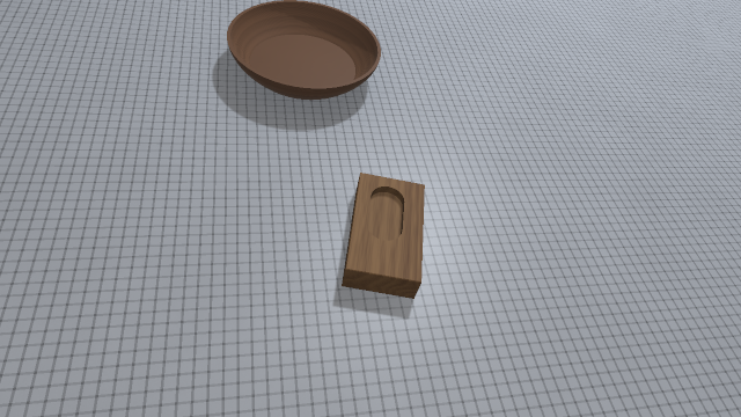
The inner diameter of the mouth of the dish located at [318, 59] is 133 millimeters.
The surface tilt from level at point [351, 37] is 52 deg.
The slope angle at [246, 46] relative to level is 46 deg.
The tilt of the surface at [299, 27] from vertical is 44 deg.
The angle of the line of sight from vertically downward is 41 deg.
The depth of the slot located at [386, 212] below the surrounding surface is 6 millimeters.
